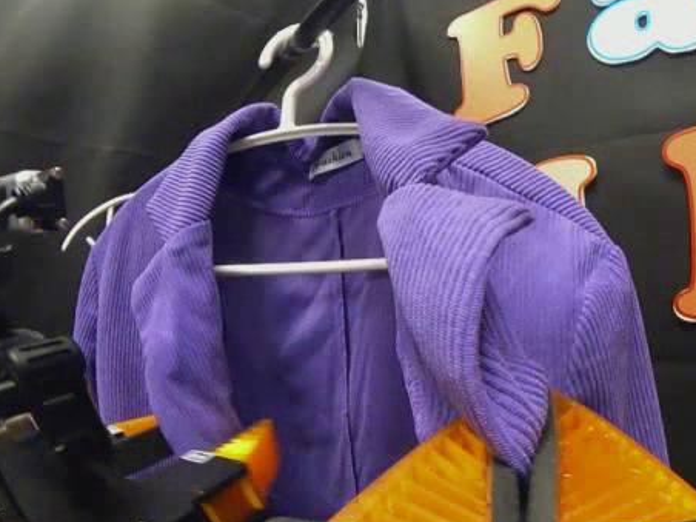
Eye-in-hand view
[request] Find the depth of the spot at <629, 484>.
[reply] 8.6 centimeters
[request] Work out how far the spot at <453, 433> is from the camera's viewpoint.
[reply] 12.5 centimeters
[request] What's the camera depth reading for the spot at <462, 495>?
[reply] 9.8 centimeters
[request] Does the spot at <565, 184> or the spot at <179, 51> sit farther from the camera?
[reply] the spot at <179, 51>
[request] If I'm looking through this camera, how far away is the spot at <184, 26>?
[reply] 108.0 centimeters
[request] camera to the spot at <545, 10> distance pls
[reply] 86.8 centimeters
